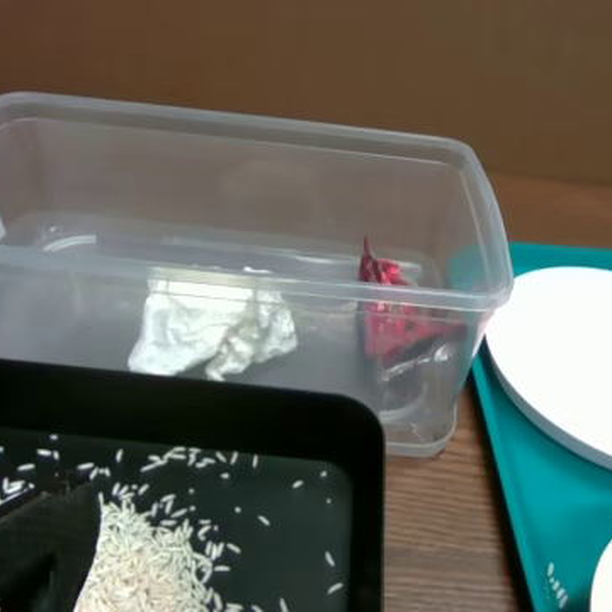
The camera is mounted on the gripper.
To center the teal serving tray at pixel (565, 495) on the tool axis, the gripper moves 10.3 cm right and 13.9 cm down.
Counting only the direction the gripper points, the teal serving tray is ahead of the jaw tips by 14.1 cm.
